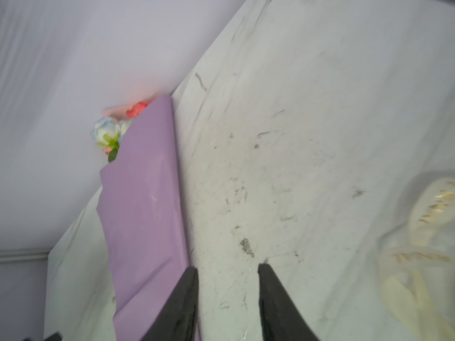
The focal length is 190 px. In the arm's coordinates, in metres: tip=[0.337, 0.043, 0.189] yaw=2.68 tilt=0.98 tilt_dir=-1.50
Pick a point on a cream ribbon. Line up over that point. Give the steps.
Cream ribbon: at (450, 194)
Going straight down, the gripper lands at: (312, 250)
Gap right in the image ~ 0.124 m
Gap up in the image ~ 0.048 m
Image right, in the arm's axes = (cos(yaw), sin(yaw)) = (cos(2.68), sin(2.68)) = (-0.895, 0.445)
Image up, in the arm's axes = (-sin(yaw), cos(yaw)) = (-0.445, -0.895)
Move = gap right * image right + gap up * image up = 0.124 * (-0.895, 0.445) + 0.048 * (-0.445, -0.895) = (-0.132, 0.012) m
Goal = tip + move = (0.337, 0.043) + (-0.132, 0.012) = (0.205, 0.055) m
Distance to move = sqrt((-0.132)**2 + 0.012**2) = 0.133 m
Lined up to begin with (within 0.02 m)? 0.133 >= 0.02, so no
